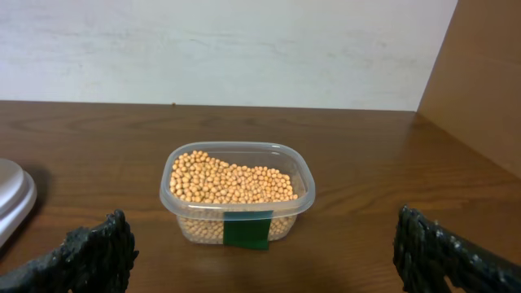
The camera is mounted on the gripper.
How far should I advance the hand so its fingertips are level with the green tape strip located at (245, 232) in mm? 135 mm.
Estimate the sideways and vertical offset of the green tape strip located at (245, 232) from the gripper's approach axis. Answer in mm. 14 mm left and 120 mm down.
